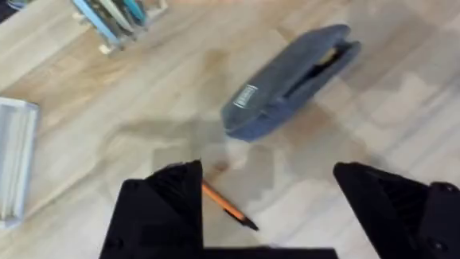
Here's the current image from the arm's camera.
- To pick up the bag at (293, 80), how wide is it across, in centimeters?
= 8
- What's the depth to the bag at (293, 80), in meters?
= 0.39
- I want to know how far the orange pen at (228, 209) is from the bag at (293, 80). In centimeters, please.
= 22
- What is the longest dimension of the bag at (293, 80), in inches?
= 9
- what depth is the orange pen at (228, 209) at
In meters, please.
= 0.46
